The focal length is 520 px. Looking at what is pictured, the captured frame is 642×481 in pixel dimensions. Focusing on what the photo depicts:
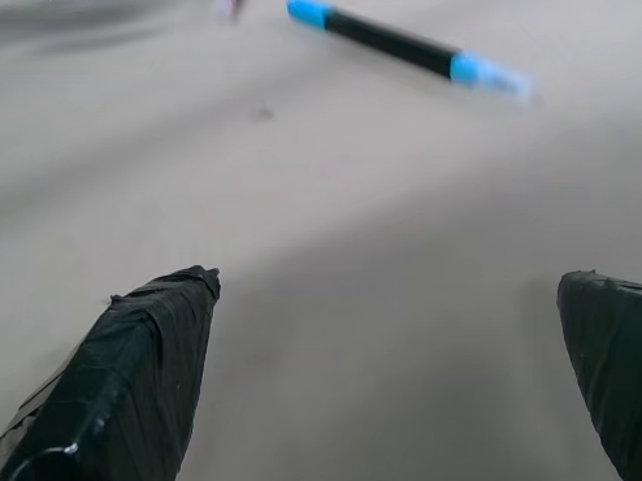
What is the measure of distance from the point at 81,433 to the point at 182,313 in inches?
1.17

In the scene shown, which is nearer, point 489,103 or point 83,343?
point 83,343

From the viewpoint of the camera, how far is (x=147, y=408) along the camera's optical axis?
0.066 metres

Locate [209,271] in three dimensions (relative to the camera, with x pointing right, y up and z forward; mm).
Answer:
(-21, -6, 97)

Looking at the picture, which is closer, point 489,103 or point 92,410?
point 92,410

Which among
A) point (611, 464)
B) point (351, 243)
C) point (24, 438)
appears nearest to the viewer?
point (24, 438)

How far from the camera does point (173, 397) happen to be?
7.6cm

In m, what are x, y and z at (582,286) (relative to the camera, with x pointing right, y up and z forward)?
(0.046, -0.008, 0.089)

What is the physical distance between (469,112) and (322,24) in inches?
3.82

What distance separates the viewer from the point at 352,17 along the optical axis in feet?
0.750

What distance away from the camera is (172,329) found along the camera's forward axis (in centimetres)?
7.8

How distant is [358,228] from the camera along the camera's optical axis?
0.456 feet

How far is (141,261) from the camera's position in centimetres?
13.8

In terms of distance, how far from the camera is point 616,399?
7.5 cm

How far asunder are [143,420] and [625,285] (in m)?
0.074

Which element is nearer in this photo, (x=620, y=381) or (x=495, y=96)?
(x=620, y=381)

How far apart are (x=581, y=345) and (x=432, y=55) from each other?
0.145 metres

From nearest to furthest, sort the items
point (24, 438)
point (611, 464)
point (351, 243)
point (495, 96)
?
point (24, 438)
point (611, 464)
point (351, 243)
point (495, 96)

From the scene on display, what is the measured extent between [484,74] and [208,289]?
0.140 metres

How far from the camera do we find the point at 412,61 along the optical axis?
0.206m

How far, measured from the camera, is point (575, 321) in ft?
0.291

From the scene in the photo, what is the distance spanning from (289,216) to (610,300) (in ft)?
0.289

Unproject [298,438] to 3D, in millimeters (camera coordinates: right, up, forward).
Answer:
(-4, -32, 84)
